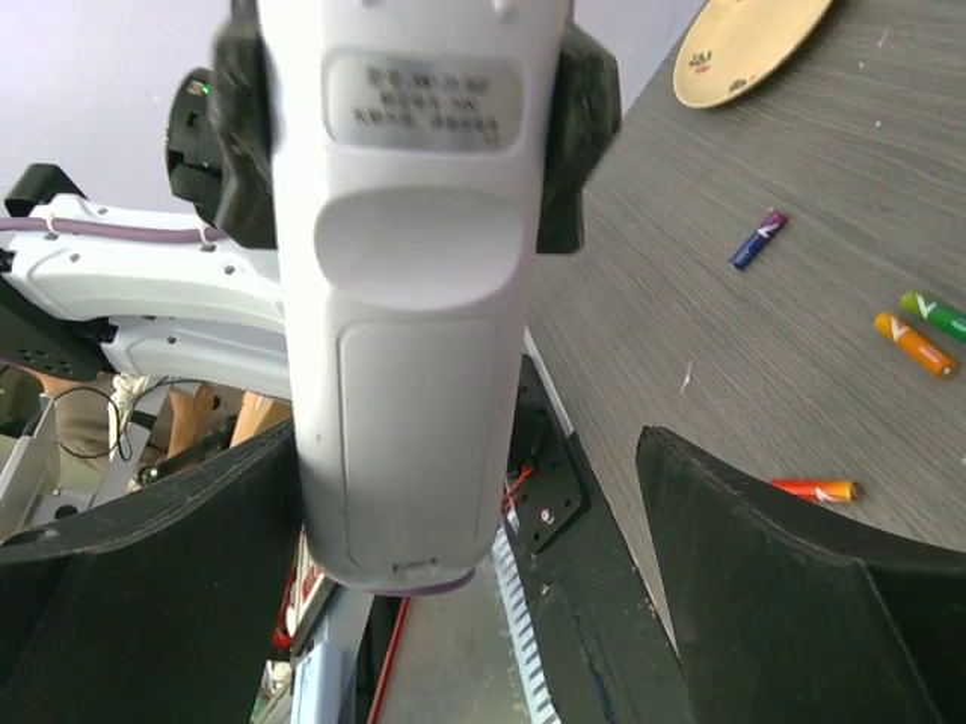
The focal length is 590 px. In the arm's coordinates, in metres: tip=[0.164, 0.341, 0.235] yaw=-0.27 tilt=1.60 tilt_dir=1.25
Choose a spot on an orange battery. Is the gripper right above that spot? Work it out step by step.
Orange battery: at (930, 358)
Spot straight below the gripper: (910, 618)
Gap right in the image ~ 0.061 m
Gap up in the image ~ 0.093 m
Image right, in the arm's axes = (cos(yaw), sin(yaw)) = (cos(-0.27), sin(-0.27)) = (0.964, -0.267)
Image up, in the arm's axes = (-sin(yaw), cos(yaw)) = (0.267, 0.964)
Move = gap right * image right + gap up * image up = 0.061 * (0.964, -0.267) + 0.093 * (0.267, 0.964) = (0.084, 0.073) m
Target = tip + move = (0.164, 0.341) + (0.084, 0.073) = (0.248, 0.414) m
Length of the move = sqrt(0.084**2 + 0.073**2) = 0.111 m
Lined up (within 0.02 m)? 0.111 >= 0.02, so no
